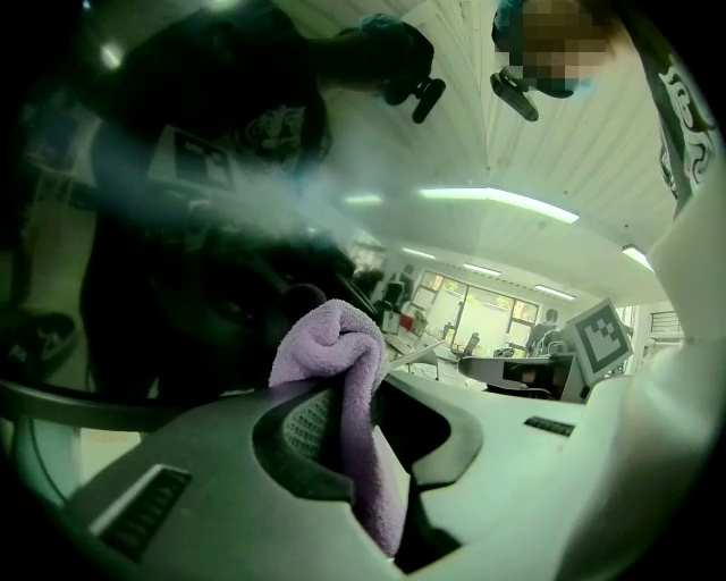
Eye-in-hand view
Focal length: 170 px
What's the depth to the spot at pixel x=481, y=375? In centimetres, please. 18
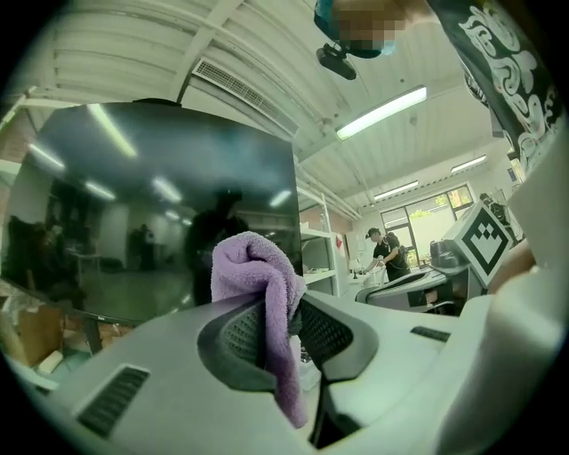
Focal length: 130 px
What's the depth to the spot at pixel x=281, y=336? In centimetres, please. 9
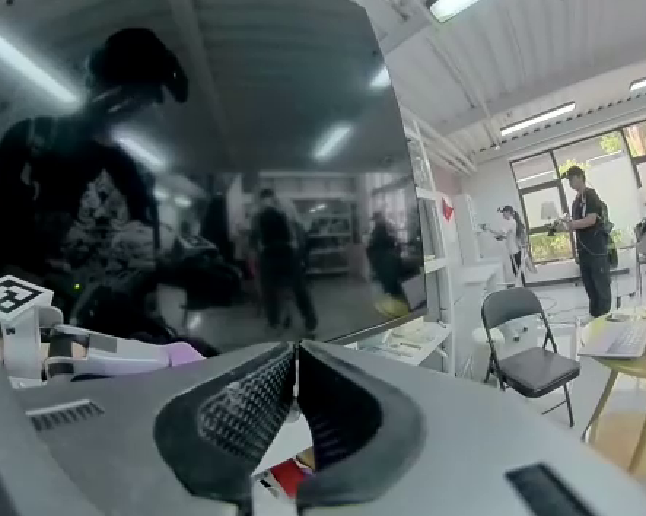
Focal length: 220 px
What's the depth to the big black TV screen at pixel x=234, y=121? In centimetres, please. 23
